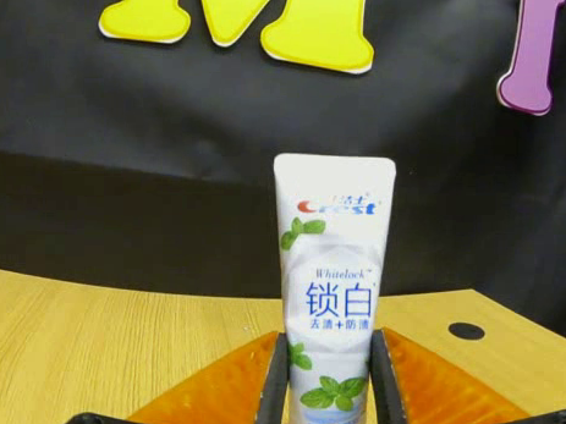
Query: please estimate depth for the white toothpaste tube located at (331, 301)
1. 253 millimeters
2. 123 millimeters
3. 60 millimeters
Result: 2
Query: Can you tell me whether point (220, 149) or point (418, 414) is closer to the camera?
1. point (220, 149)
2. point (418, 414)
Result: 2
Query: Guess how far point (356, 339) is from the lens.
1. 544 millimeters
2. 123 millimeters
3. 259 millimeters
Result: 2
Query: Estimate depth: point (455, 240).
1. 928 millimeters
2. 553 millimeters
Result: 2
